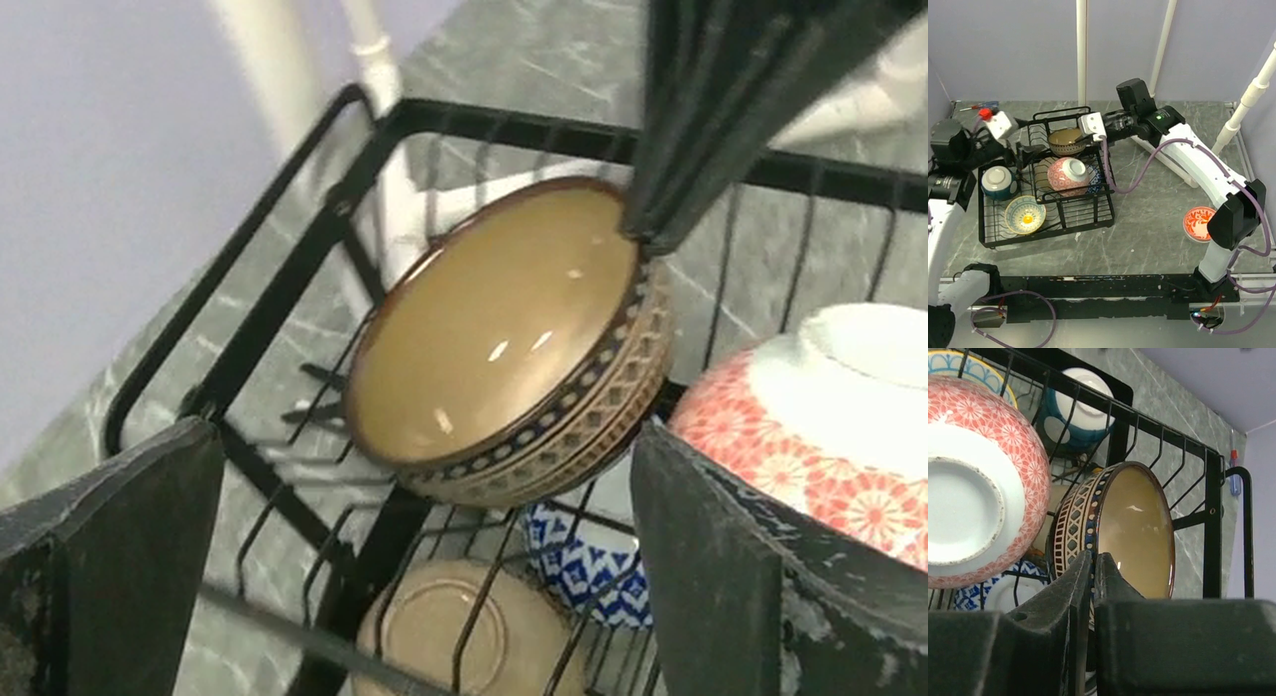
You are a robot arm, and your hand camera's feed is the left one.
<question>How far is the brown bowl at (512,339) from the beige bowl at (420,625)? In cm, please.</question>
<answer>A straight line from the brown bowl at (512,339) to the beige bowl at (420,625) would be 19.7 cm long.</answer>
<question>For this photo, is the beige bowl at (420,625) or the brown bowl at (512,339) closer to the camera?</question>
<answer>The nearer to the camera, of the beige bowl at (420,625) and the brown bowl at (512,339), is the brown bowl.</answer>
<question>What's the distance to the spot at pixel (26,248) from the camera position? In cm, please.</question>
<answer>The camera is separated from the spot at pixel (26,248) by 56.5 cm.</answer>
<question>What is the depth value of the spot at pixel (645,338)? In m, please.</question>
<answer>The camera is separated from the spot at pixel (645,338) by 0.227 m.</answer>
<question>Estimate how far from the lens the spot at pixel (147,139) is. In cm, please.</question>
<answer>The distance between the lens and the spot at pixel (147,139) is 60.6 cm.</answer>
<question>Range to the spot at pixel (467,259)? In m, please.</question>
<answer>Looking through the camera, the spot at pixel (467,259) is about 0.274 m away.</answer>
